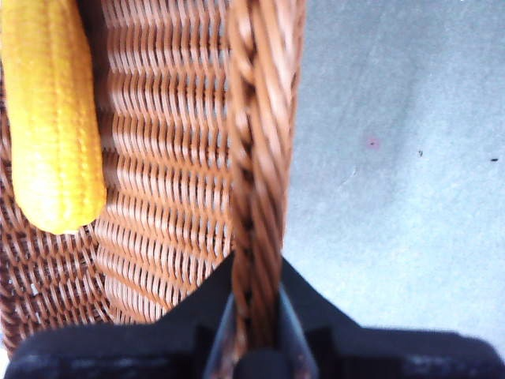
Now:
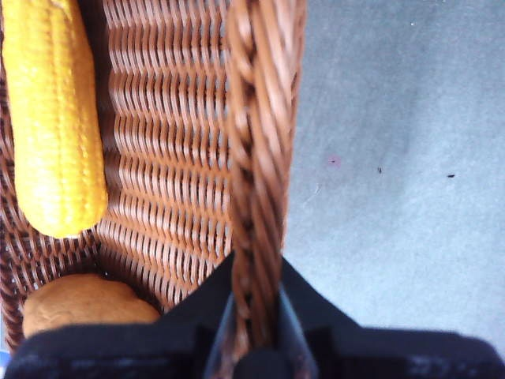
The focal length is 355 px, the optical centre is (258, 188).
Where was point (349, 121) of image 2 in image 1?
[391, 102]
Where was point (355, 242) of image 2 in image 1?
[392, 227]
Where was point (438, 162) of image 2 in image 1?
[482, 145]
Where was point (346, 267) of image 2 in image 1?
[381, 253]
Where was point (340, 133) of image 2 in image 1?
[381, 113]
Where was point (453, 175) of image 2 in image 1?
[496, 159]
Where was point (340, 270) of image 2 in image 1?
[375, 256]
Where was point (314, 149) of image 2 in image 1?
[352, 131]
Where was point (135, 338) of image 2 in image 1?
on the gripper
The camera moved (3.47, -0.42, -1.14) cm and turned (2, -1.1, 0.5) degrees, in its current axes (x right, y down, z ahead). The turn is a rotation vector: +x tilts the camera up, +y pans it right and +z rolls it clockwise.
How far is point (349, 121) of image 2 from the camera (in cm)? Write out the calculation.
In image 1: (391, 102)
Lens distortion: small
With the camera's turn undone = (391, 102) rotated by (-2, 1.1, -0.5) degrees = (397, 113)
Shift in x = 397 − 349 = 48 px
Pixels from centre = 397 − 258 = 139 px
Depth = (focal length × move right − pixels from centre × move ahead) ÷ shift = (355 × 3.47 − 139 × (-1.14)) ÷ 48 = (1231.85 − (-158.46)) ÷ 48 = 1390.31 ÷ 48 = 29.0 cm
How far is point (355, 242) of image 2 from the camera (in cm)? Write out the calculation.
In image 1: (392, 227)
Lens distortion: small
With the camera's turn undone = (392, 227) rotated by (-2, 1.1, -0.5) degrees = (401, 239)
Shift in x = 401 − 355 = 46 px
Pixels from centre = 401 − 258 = 143 px
Depth = (focal length × move right − pixels from centre × move ahead) ÷ shift = (355 × 3.47 − 143 × (-1.14)) ÷ 46 = (1231.85 − (-163.02)) ÷ 46 = 1394.87 ÷ 46 = 30.3 cm
